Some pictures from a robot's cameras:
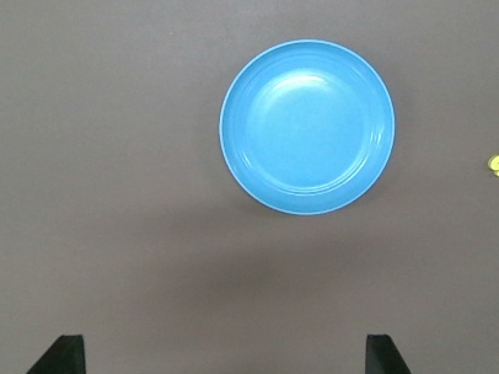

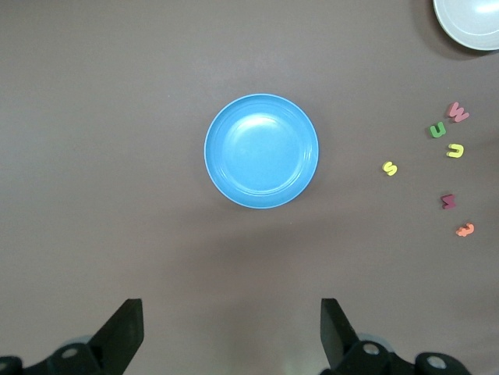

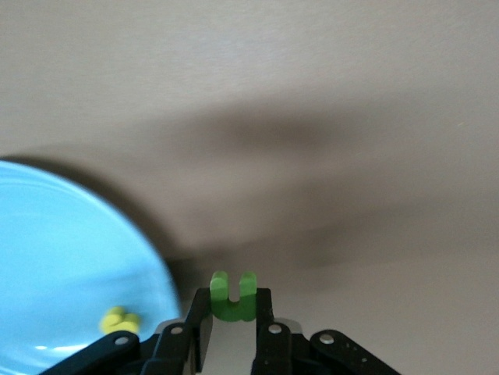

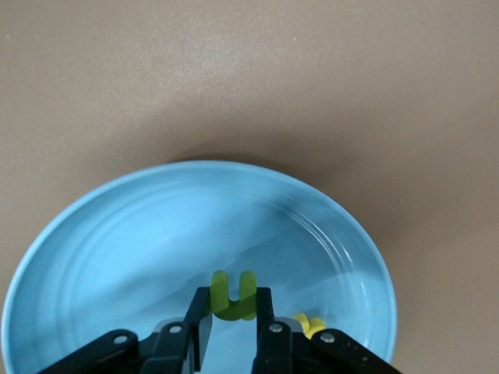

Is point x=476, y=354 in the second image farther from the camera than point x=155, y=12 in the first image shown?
Yes

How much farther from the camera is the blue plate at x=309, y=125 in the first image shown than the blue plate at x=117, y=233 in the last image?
39.7 cm

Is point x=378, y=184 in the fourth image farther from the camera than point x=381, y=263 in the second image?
No

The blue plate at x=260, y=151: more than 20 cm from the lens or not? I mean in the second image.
Yes

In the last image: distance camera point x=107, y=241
15.6 cm

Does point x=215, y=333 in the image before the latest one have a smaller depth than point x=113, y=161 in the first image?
Yes

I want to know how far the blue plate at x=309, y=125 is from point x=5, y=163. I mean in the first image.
36.6 cm

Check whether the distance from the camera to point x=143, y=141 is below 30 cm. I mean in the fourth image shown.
Yes

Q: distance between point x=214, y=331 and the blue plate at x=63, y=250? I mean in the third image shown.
11.7 cm

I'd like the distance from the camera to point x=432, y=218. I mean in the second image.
56.7 cm

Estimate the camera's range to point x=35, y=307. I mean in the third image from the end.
60.6 cm

